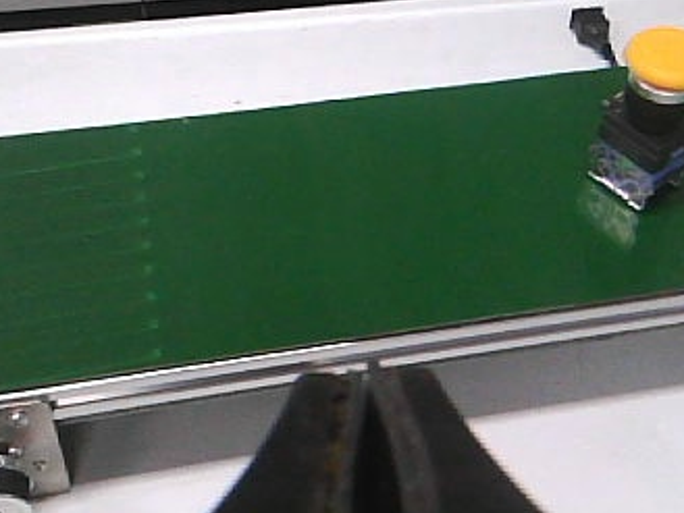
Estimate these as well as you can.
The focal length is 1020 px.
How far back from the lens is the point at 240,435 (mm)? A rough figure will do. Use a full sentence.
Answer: The image puts the point at 240,435 at a depth of 457 mm.
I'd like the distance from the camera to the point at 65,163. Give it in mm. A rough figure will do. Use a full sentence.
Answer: Looking through the camera, the point at 65,163 is about 471 mm away.
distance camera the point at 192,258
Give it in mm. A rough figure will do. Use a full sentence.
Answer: The distance from the camera to the point at 192,258 is 433 mm.
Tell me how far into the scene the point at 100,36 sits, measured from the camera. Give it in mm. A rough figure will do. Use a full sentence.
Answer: The camera is separated from the point at 100,36 by 647 mm.
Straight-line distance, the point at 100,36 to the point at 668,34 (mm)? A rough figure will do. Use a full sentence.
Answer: The distance from the point at 100,36 to the point at 668,34 is 371 mm.
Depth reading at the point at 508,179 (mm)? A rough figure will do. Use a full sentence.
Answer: Judging by eye, the point at 508,179 is 466 mm from the camera.
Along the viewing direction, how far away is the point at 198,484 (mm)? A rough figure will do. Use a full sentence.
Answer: In this image, the depth of the point at 198,484 is roughly 441 mm.
